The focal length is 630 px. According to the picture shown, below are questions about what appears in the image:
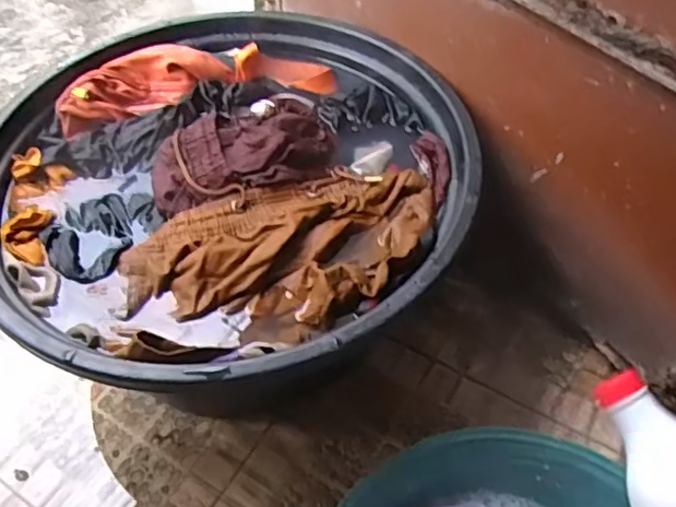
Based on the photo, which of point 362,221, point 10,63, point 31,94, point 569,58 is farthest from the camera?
point 10,63

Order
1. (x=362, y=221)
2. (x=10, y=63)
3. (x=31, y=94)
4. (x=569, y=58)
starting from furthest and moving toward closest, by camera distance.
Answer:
(x=10, y=63) > (x=31, y=94) > (x=362, y=221) > (x=569, y=58)

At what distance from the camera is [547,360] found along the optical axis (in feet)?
2.64

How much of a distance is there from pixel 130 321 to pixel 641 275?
517mm

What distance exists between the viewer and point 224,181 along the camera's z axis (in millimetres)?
677

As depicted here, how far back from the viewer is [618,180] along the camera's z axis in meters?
0.63

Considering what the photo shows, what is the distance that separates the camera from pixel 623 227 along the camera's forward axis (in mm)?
649

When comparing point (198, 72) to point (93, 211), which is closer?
point (93, 211)

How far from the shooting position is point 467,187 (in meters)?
0.65

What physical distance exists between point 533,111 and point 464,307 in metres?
0.29

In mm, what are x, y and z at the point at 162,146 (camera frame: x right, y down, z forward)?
(-204, -123, 719)

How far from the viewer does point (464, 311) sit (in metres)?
0.85

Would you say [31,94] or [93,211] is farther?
[31,94]

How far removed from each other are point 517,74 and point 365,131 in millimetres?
190

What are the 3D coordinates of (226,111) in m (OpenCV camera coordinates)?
(-0.143, -0.181, 0.800)

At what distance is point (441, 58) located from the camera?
30.18 inches

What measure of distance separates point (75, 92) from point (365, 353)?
484 mm

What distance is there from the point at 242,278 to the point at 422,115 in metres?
0.32

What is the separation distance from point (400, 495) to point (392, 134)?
413mm

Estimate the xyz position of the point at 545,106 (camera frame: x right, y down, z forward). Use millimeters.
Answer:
(215, -153, 666)

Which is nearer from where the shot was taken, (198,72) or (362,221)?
(362,221)

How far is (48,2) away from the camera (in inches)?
52.72

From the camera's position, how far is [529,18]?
2.048 feet
